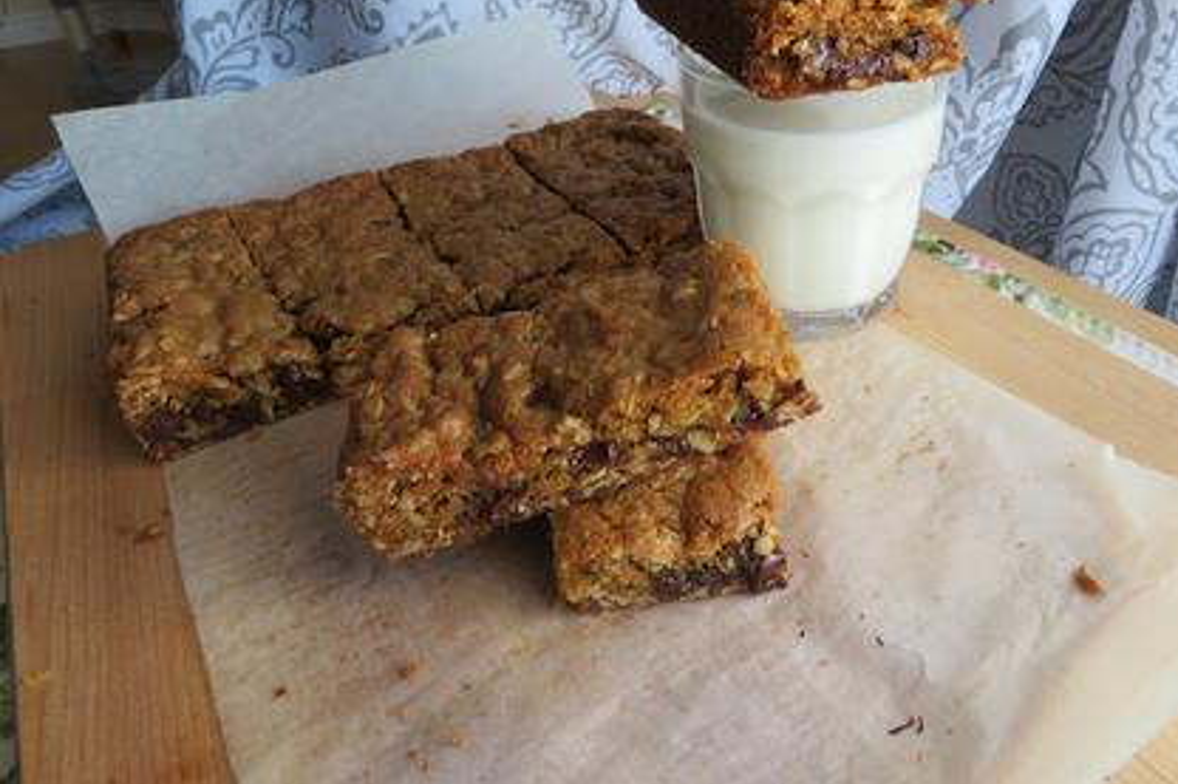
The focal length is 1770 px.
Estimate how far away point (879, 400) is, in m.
0.509
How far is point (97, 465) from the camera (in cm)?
50.8
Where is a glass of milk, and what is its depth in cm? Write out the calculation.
Pixel: (814, 188)
Endpoints: (681, 58), (899, 270)
Size in pixels = √((899 − 681)² + (270 − 58)²) = 304 px
True size ≈ 9.0 cm
Distance = focal length × true size ÷ size in pixels = 1770 × 9.0 ÷ 304 = 52.4 cm
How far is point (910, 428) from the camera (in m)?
0.496
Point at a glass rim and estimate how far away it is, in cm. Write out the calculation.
Pixel: (729, 80)
Endpoints: (681, 69), (947, 94)
Size in pixels = √((947 − 681)² + (94 − 69)²) = 267 px
True size ≈ 8.0 cm
Distance = focal length × true size ÷ size in pixels = 1770 × 8.0 ÷ 267 = 53.0 cm
